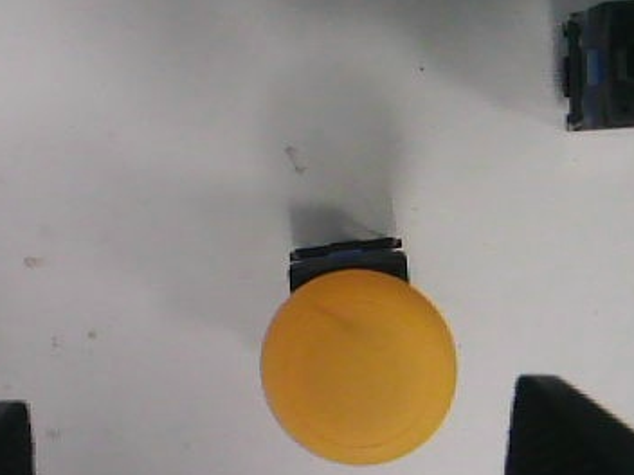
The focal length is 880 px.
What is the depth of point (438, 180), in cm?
24.6
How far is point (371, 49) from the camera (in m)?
0.245
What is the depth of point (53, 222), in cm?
24.9
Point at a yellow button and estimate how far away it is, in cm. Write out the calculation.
Pixel: (357, 364)
Endpoints: (262, 367), (456, 367)
Apparent size = 456 - 262 = 194 px
True size ~ 3.8 cm
Depth = focal length * true size / apparent size = 880 * 3.8 / 194 = 17.2 cm
